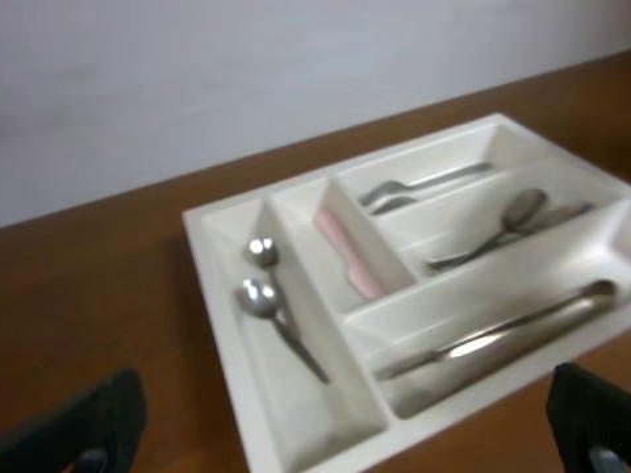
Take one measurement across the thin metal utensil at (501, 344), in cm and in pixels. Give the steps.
True size ≈ 3.1 cm
Edge pixels: (493, 324), (507, 357)
Apparent size = √((507 − 493)² + (357 − 324)²) = 36 px
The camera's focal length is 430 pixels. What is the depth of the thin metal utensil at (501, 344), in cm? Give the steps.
Depth = focal length × true size / apparent size = 430 × 3.1 / 36 = 37.0 cm
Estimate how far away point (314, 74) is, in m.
0.635
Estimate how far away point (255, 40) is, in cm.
57.6
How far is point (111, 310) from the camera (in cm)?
43.8
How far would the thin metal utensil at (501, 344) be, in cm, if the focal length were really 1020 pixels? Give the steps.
Depth = focal length × true size / apparent size = 1020 × 3.1 / 36 = 87.8 cm
